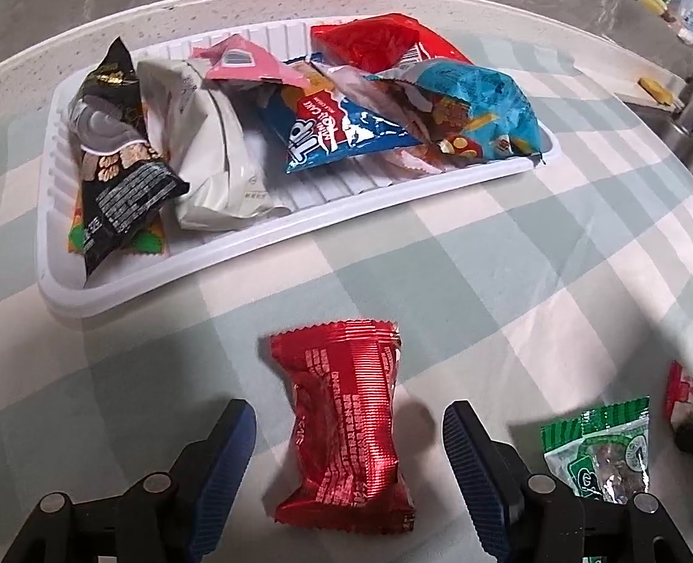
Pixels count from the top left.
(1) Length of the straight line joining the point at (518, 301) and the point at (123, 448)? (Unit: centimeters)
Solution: 19.8 cm
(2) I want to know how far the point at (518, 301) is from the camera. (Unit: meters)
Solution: 0.186 m
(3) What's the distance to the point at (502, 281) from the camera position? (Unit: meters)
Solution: 0.191 m
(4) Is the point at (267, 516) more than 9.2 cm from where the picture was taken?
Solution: yes
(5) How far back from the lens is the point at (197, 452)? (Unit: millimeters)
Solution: 83 mm
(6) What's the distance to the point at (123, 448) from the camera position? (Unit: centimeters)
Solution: 11.9 cm
